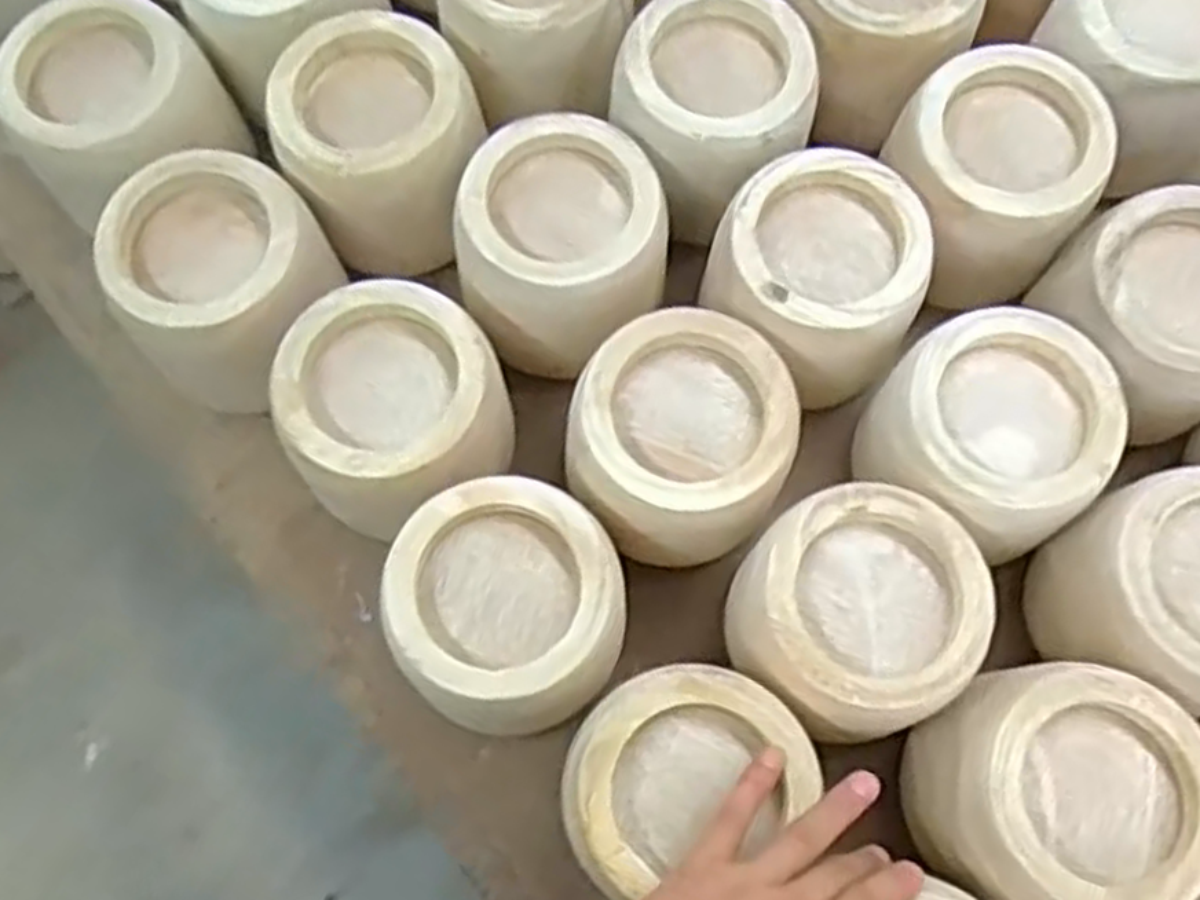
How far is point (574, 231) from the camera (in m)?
0.617
